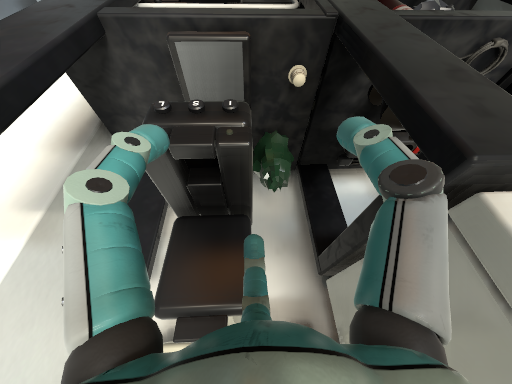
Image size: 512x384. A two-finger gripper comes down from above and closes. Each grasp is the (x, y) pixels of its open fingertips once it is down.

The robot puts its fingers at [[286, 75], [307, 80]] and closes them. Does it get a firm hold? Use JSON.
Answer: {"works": true}

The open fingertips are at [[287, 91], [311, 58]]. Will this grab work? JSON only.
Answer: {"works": true}

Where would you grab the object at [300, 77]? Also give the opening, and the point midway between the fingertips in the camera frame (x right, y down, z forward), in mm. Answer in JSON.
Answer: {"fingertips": [[288, 87], [309, 61]], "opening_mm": 59, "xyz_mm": [84, -233, 390]}

